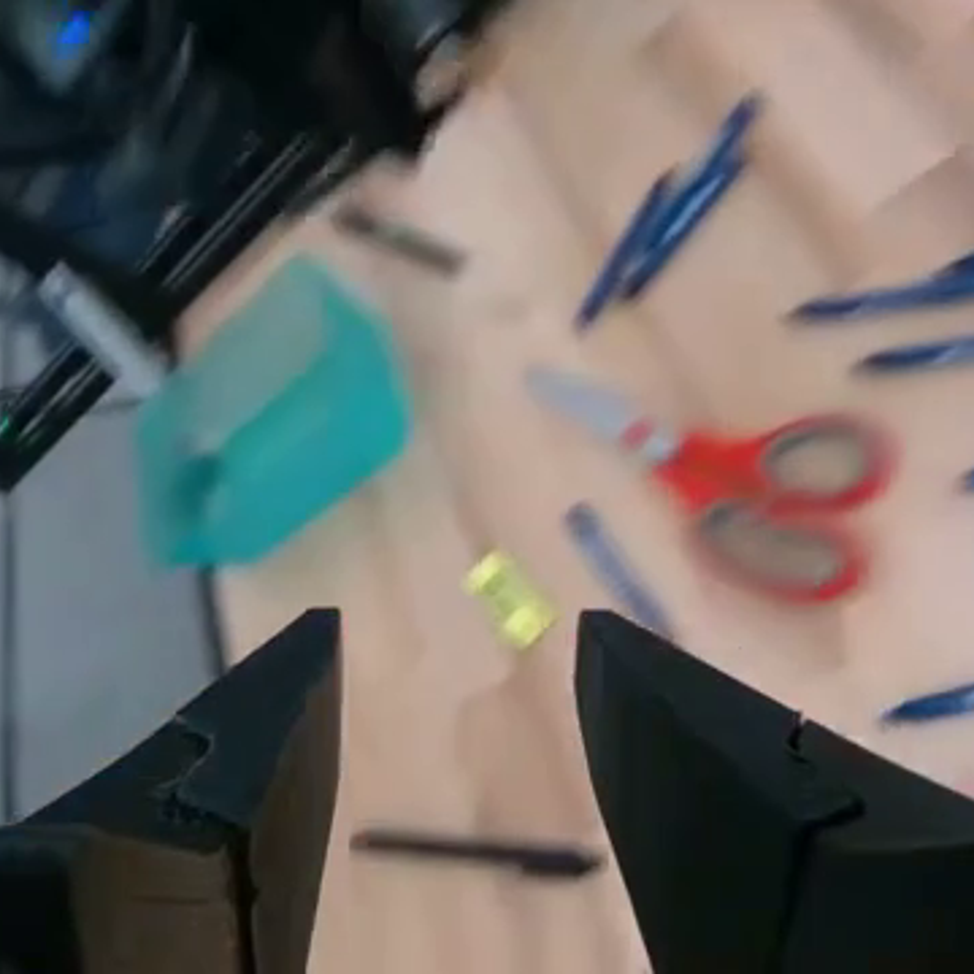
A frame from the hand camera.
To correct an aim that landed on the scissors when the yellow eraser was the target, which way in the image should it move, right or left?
Left

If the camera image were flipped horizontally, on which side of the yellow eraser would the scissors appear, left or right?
Left

